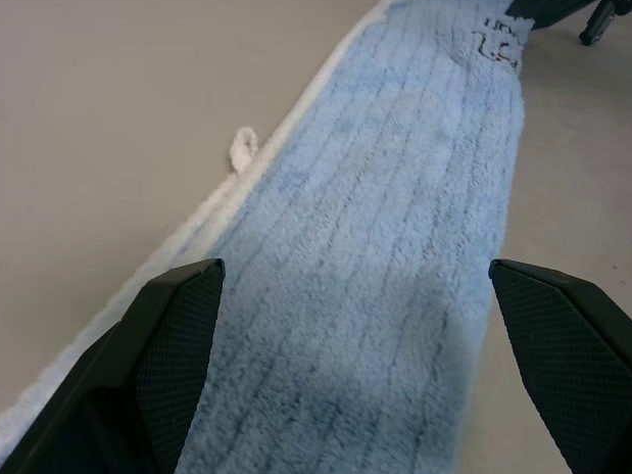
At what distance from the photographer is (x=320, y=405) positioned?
0.338 ft

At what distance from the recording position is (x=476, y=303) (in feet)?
0.412

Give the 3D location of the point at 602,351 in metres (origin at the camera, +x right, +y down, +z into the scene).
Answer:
(0.046, 0.018, 0.063)

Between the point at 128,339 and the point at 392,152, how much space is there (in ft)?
0.422

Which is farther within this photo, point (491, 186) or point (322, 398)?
point (491, 186)

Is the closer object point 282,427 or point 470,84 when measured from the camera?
point 282,427

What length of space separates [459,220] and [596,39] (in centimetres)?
21.8

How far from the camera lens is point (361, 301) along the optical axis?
121mm

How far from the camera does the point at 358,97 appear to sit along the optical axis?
0.190 m

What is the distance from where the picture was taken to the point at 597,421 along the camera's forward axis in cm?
6.6

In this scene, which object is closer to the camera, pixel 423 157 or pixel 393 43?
pixel 423 157

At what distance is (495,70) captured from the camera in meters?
0.214

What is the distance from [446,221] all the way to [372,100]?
7.6 cm

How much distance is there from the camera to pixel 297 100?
0.195 m

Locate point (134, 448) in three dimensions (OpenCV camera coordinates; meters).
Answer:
(-0.028, 0.033, 0.062)

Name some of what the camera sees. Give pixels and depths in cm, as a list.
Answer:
- blue cloth (378, 259): 13.1 cm

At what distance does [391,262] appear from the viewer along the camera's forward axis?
13.1 centimetres

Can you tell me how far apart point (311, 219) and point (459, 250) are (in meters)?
0.052
